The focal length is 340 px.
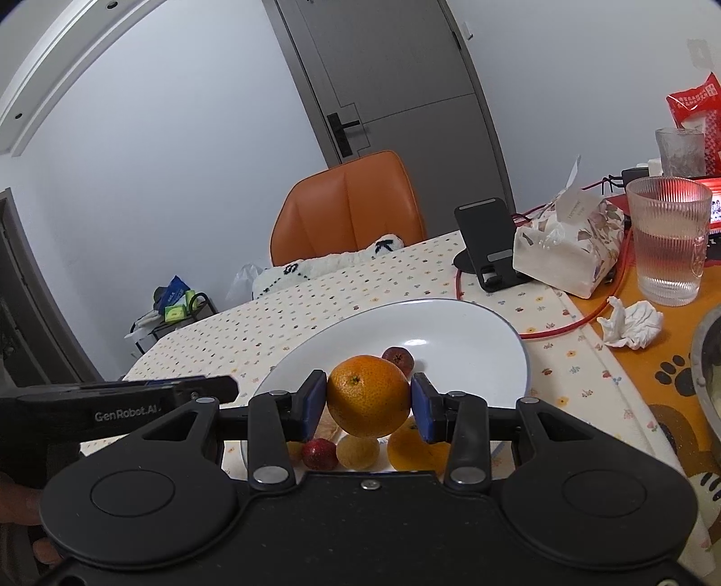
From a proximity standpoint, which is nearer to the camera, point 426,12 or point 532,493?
point 532,493

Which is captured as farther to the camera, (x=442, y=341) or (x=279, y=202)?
(x=279, y=202)

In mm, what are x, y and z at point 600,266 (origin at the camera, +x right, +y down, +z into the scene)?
(206, -29, 251)

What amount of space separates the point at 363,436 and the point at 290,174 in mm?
1723

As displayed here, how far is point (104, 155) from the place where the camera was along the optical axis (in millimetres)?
1513

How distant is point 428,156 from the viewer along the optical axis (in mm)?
1585

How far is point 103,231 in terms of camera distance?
68.38 inches

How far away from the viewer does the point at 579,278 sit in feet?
0.87

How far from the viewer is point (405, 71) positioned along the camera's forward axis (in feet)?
4.56

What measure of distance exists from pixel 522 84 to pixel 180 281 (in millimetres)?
2088

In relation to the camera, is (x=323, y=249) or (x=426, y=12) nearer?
(x=323, y=249)

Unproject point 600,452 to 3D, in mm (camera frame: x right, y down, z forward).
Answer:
(50, 34, 55)

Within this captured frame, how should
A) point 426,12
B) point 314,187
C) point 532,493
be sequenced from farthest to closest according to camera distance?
1. point 426,12
2. point 314,187
3. point 532,493

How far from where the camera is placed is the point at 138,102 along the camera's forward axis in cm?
139.6

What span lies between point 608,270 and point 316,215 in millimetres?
763

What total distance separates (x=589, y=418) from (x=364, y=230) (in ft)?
2.46

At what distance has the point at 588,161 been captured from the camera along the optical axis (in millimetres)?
822

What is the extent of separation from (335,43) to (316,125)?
458mm

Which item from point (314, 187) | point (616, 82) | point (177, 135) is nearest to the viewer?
point (616, 82)

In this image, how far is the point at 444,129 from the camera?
151.6cm

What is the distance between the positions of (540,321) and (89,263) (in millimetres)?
2729

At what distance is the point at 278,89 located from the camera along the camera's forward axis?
1.44 m

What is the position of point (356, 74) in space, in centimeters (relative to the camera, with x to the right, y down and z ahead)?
(-7.1, -110.7, 140.0)
